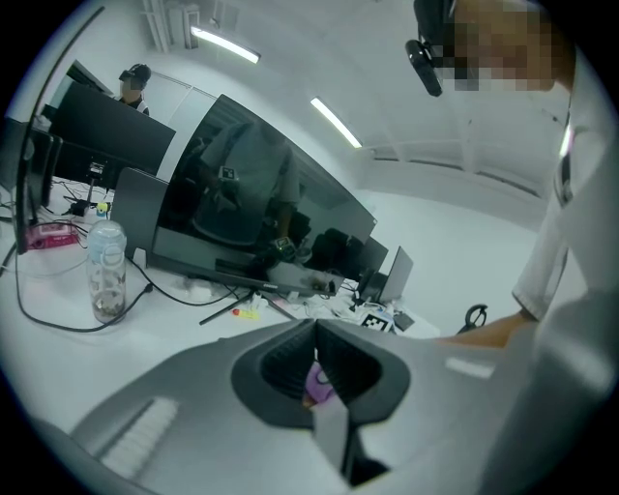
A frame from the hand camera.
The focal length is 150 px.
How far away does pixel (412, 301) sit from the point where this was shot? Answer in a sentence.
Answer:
The camera is separated from pixel (412, 301) by 215.7 cm.
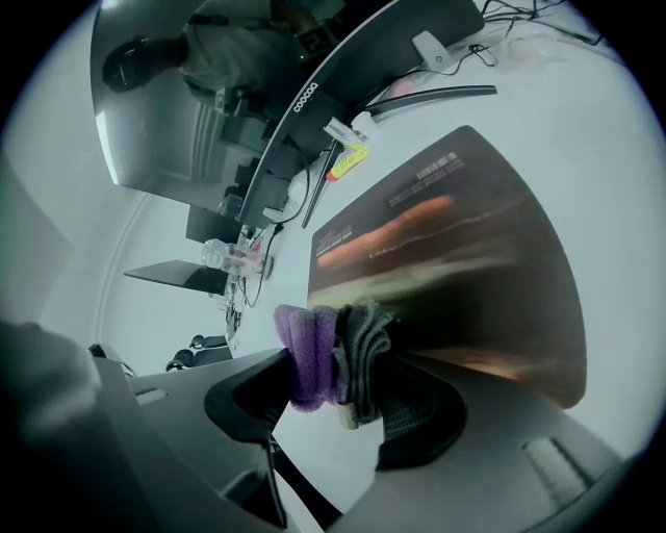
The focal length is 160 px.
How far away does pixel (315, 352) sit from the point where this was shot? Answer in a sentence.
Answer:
The camera is separated from pixel (315, 352) by 8.1 cm.
